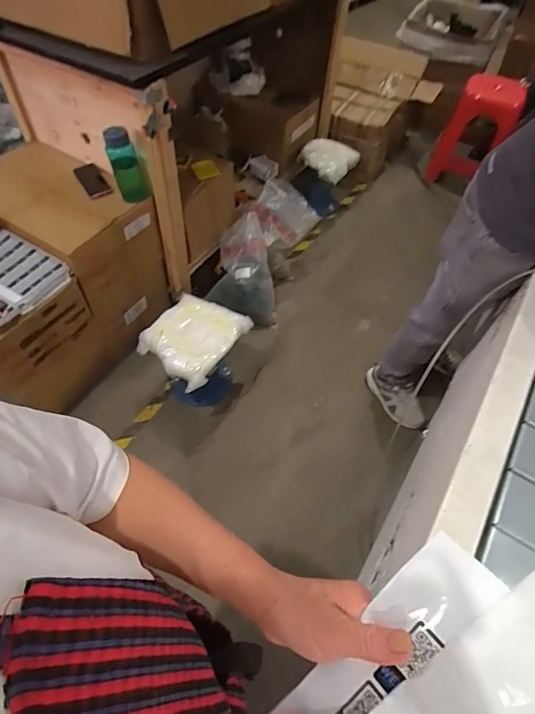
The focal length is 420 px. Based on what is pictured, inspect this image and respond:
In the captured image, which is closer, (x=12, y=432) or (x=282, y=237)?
(x=12, y=432)

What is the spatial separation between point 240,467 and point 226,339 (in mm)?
500

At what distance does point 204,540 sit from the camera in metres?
0.334

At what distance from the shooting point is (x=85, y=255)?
1196mm

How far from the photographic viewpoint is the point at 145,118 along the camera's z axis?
44.14 inches

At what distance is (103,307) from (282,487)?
901 mm

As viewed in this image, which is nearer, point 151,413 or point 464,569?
point 464,569

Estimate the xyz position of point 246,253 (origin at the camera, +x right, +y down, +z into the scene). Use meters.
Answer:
(-0.083, -0.405, 1.635)

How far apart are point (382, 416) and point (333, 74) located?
6.184 feet

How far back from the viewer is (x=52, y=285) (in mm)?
1200

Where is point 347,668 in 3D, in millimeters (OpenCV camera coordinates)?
(54, 210, 281)

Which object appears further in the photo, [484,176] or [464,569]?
[484,176]

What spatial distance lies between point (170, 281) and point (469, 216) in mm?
1110

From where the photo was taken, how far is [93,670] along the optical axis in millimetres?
208

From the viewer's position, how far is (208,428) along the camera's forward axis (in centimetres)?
148.5

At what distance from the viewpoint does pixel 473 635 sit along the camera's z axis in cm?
25.3

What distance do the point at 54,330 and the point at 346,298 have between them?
1.263m

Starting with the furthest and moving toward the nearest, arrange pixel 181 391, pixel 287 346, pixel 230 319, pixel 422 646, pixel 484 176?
1. pixel 287 346
2. pixel 181 391
3. pixel 230 319
4. pixel 484 176
5. pixel 422 646

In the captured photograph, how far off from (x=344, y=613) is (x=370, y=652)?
2.6 centimetres

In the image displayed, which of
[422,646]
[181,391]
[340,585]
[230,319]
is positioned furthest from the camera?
[181,391]

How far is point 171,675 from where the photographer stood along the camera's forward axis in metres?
0.256

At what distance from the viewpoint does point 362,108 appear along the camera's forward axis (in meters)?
2.424

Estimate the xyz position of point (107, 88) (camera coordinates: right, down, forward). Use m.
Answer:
(-0.432, -0.724, 1.121)
